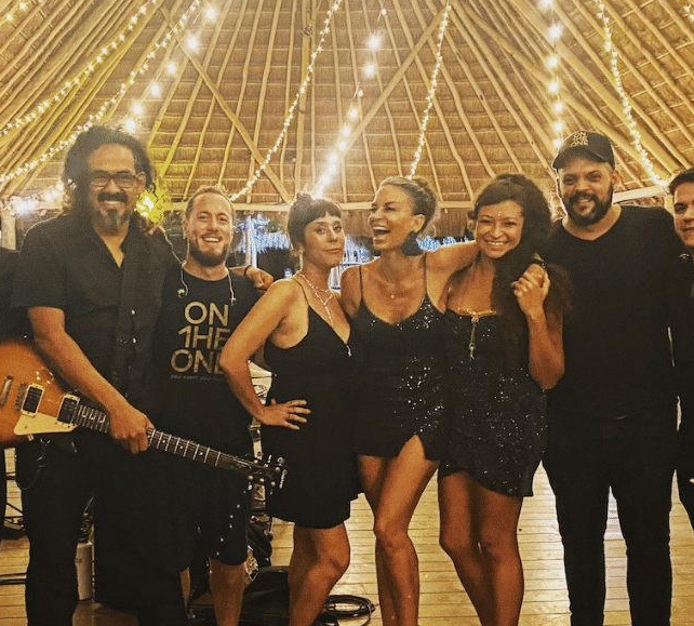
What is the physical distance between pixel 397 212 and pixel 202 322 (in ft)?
2.35

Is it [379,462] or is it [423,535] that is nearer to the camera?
[379,462]

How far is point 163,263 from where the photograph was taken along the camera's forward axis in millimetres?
2709

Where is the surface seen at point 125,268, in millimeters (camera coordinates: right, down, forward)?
(-662, -132, 2570)

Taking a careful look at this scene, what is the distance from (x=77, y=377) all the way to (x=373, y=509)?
1.02m

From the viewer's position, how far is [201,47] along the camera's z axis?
43.3 feet

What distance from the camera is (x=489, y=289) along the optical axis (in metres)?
2.73

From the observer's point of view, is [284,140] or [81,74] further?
[284,140]

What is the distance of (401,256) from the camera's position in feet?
9.14

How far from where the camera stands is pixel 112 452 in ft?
8.25

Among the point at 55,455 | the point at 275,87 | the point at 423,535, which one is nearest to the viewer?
the point at 55,455

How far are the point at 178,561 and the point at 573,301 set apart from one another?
145 centimetres

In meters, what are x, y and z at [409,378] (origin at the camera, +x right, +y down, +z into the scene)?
(0.19, 0.21, 2.72)

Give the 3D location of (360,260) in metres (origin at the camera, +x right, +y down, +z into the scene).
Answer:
(0.25, -0.99, 16.38)

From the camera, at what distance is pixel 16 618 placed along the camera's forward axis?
3474 mm

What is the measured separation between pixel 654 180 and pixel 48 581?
1131 centimetres

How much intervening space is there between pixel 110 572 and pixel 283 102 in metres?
12.3

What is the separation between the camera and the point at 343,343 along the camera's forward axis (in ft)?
9.04

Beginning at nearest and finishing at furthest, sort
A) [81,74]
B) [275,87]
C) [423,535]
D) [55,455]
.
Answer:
[55,455] → [423,535] → [81,74] → [275,87]

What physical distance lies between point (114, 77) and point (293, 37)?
9.11 feet

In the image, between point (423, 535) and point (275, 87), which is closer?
point (423, 535)

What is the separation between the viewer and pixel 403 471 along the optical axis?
2717 millimetres

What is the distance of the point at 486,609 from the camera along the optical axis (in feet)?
9.26
